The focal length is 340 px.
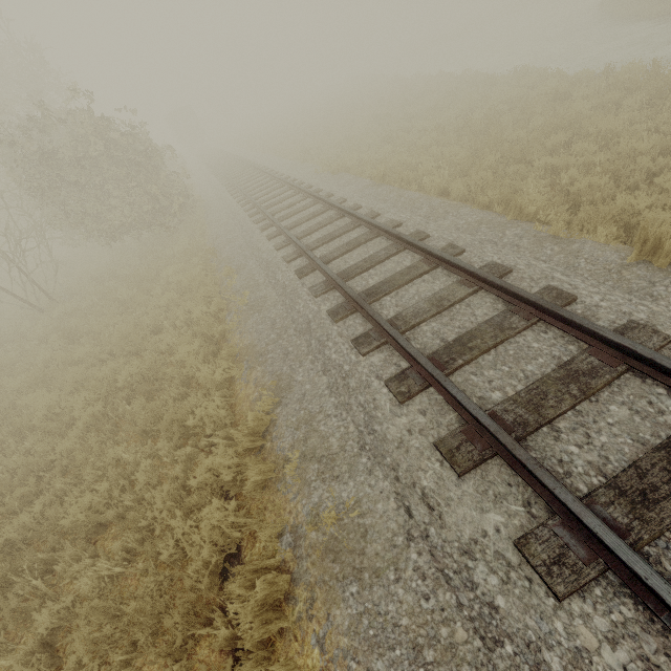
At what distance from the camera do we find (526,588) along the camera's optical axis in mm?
2303

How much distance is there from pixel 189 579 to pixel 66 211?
581 inches

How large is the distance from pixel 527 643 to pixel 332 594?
145 centimetres

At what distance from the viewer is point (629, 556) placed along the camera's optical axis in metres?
2.08

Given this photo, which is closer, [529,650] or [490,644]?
[529,650]

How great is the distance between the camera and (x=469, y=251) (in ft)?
18.3

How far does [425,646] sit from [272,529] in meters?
1.74

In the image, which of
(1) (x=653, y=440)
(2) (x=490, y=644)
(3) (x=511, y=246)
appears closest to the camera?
(2) (x=490, y=644)

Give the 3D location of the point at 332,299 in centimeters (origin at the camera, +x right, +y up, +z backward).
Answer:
(-5, 64, -590)

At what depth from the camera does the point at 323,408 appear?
4320 millimetres

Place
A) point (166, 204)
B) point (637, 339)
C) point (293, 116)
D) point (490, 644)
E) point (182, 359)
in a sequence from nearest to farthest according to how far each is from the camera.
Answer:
point (490, 644), point (637, 339), point (182, 359), point (166, 204), point (293, 116)

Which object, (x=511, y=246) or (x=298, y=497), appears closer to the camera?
(x=298, y=497)

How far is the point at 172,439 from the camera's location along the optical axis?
5.42m

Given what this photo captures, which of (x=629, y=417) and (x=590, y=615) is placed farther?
(x=629, y=417)

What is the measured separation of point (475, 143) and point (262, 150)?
60.6ft

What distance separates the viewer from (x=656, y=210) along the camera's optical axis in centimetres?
509

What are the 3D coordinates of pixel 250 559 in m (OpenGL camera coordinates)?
(-0.95, -2.49, -3.73)

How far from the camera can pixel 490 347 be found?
388cm

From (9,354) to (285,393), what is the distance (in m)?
11.2

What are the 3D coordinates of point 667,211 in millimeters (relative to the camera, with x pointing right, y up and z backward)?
(4926, 1844, -4980)

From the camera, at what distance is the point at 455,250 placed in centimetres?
564

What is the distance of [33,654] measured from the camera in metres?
3.57
